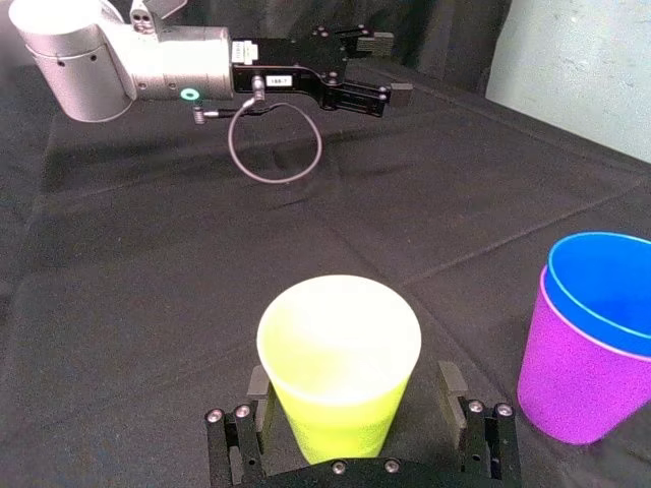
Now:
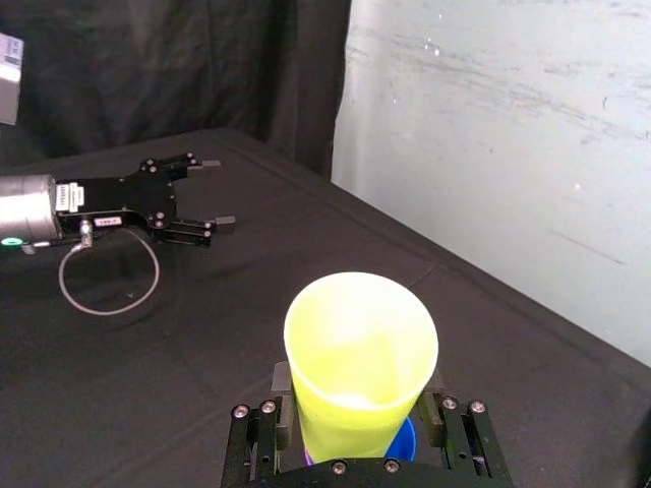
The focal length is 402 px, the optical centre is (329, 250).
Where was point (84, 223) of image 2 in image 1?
[257, 78]
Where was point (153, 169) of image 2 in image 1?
[324, 34]
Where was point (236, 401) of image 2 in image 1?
[403, 285]
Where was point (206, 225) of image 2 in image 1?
[381, 89]
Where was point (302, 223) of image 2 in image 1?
[465, 134]
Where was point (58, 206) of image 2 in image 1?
[234, 59]
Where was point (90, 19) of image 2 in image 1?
out of view
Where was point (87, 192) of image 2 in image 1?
[261, 49]
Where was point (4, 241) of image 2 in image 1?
[183, 92]
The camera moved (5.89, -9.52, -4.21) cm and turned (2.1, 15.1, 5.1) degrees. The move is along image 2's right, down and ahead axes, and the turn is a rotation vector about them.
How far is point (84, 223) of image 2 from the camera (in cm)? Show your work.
Match in image 1: (257, 78)
Lens distortion: small
With the camera's turn undone = (257, 78) rotated by (-2.1, -15.1, -5.1) degrees = (125, 93)
Parallax in y = 93 - 223 = -130 px
Pixels from centre = 93 - 250 = -157 px
Depth = (focal length * move down - pixels from centre * move ahead) / parallax = (402 * (-9.52) - (-157) * (-4.21)) / (-130) = (-3827.04 - 660.97) / (-130) = -4488.01 / (-130) = 34.5 cm
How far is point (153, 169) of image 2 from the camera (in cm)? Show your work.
Match in image 1: (324, 34)
Lens distortion: small
With the camera's turn undone = (324, 34) rotated by (-2.1, -15.1, -5.1) degrees = (197, 50)
Parallax in y = 50 - 169 = -119 px
Pixels from centre = 50 - 250 = -200 px
Depth = (focal length * move down - pixels from centre * move ahead) / parallax = (402 * (-9.52) - (-200) * (-4.21)) / (-119) = (-3827.04 - 842) / (-119) = -4669.04 / (-119) = 39.2 cm
